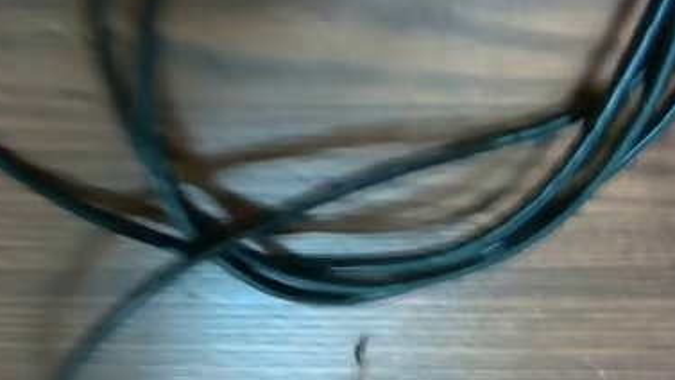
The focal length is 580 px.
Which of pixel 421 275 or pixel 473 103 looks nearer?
pixel 473 103

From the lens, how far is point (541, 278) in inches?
7.16

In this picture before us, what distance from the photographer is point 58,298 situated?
168mm

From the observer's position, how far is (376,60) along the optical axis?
0.477 ft

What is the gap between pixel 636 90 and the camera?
0.510 ft

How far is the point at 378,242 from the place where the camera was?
0.558ft

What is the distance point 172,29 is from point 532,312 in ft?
0.446

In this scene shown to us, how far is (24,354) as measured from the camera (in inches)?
6.97

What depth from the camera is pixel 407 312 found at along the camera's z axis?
7.22 inches

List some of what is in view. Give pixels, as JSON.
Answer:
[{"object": "crossing cords", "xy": [419, 266]}]

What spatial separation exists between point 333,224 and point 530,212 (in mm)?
55

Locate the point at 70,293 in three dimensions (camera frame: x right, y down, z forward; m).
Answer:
(-0.081, 0.031, 0.168)

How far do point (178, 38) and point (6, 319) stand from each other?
0.349ft

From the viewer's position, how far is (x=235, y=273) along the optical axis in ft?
0.550

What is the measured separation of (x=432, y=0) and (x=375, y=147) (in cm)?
3.8

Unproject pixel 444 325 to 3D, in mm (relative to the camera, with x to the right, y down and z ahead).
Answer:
(34, 43, 187)

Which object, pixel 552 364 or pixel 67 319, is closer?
pixel 67 319
